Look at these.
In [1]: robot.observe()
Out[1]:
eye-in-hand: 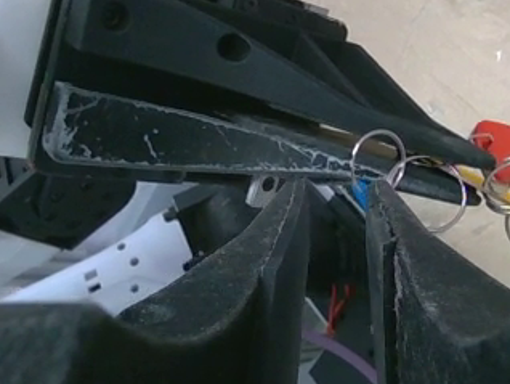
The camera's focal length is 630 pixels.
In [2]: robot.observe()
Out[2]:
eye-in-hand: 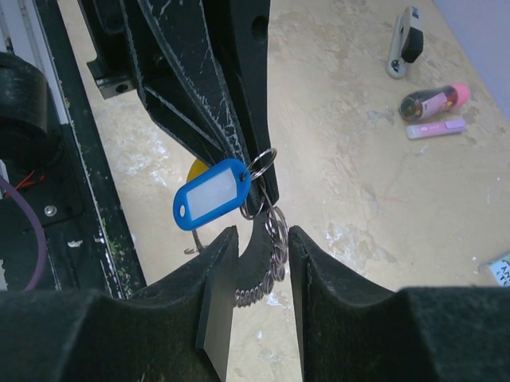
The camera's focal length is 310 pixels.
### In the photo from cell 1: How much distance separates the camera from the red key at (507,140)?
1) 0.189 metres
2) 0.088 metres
1) 0.189 metres

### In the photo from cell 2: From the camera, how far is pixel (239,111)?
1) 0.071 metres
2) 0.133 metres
2) 0.133 metres

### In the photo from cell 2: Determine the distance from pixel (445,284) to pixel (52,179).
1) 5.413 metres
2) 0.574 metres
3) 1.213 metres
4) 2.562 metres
2) 0.574 metres

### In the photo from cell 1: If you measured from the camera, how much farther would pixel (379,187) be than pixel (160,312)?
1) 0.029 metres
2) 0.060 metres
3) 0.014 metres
2) 0.060 metres

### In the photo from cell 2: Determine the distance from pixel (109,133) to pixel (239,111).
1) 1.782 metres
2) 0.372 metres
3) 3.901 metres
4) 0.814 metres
2) 0.372 metres

